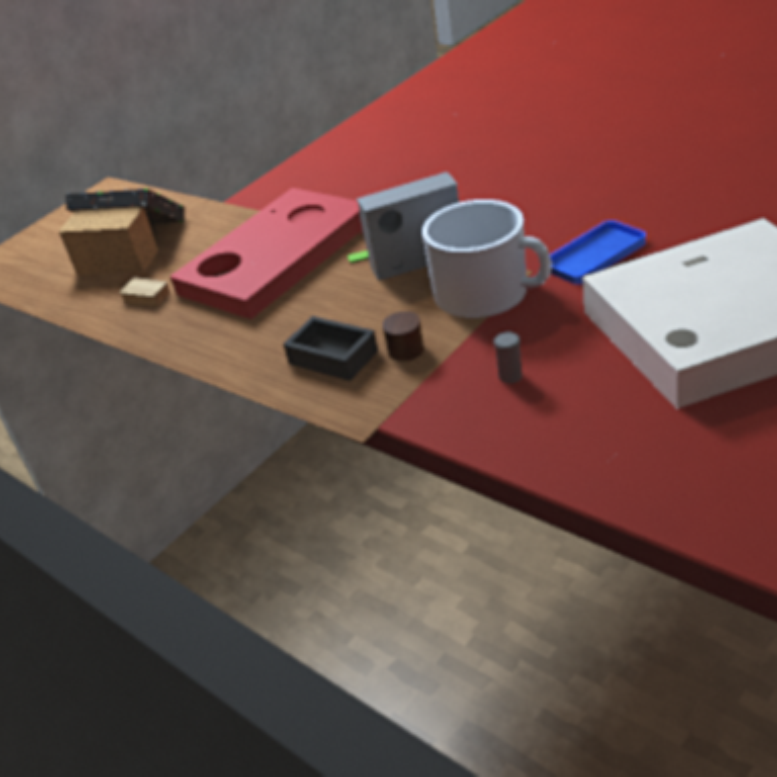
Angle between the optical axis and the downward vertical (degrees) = 52
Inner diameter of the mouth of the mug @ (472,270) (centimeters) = 8.3
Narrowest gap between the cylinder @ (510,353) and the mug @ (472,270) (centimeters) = 8.3
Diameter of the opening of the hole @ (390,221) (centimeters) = 2.5
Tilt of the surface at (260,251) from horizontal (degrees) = 0
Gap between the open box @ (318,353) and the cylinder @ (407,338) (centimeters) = 0.8
